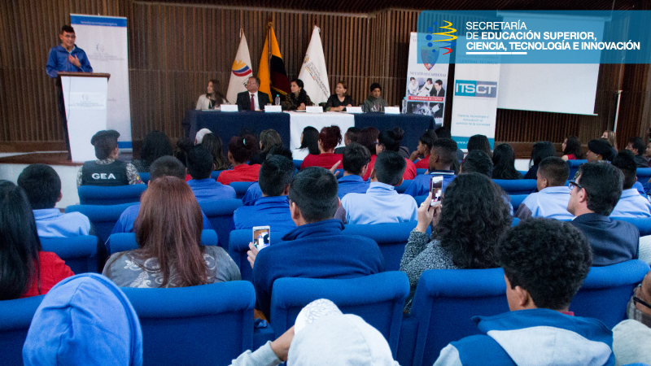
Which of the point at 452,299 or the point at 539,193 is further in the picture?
the point at 539,193

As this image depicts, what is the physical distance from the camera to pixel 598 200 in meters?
1.95

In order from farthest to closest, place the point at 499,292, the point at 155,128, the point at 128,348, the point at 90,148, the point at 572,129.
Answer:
the point at 572,129, the point at 155,128, the point at 90,148, the point at 499,292, the point at 128,348

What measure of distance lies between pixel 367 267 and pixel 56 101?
7615 mm

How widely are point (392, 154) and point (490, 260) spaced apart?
1224 mm

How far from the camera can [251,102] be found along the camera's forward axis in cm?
735

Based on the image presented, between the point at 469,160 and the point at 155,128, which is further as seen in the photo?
the point at 155,128

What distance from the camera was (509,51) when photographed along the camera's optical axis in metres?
8.99

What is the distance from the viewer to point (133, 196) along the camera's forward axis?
287cm

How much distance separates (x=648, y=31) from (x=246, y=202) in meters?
9.73

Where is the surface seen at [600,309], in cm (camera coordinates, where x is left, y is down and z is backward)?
(-98, 45, -164)

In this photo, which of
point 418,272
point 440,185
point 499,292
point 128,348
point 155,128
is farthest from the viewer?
point 155,128

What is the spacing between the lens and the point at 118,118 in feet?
24.3

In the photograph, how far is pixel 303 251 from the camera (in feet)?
5.09

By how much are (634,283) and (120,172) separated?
10.0 feet

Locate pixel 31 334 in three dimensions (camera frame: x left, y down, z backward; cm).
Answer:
(41, 21, -65)

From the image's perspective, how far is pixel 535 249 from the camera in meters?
1.10

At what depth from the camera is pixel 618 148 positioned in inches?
372

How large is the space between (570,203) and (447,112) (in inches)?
303

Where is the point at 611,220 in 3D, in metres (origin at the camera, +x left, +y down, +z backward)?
(-1.21, 0.16, -1.95)

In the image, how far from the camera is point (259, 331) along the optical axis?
146cm

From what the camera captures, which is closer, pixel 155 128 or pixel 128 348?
pixel 128 348

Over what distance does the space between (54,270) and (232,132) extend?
5252mm
